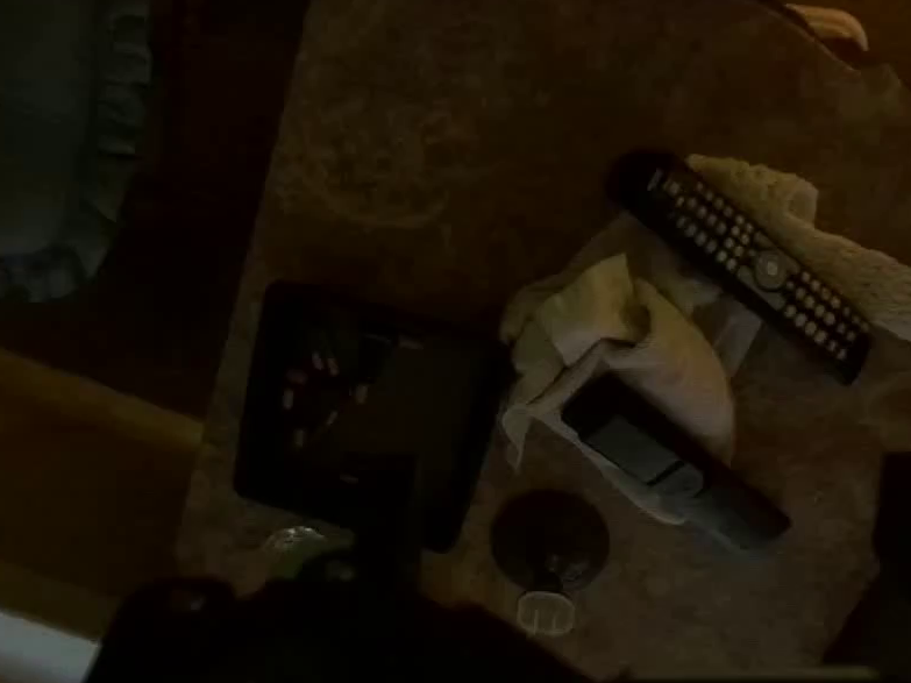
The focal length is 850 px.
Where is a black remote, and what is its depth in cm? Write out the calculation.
Pixel: (707, 229)
Opposite edges: (620, 159), (866, 357)
Apparent span = sqrt((866 - 620)^2 + (357 - 159)^2) = 316 px
Actual span: about 21.2 cm
Depth = focal length * actual span / apparent span = 850 * 21.2 / 316 = 57.0 cm
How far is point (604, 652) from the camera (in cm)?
70.8
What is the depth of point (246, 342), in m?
0.64
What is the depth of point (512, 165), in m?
0.57
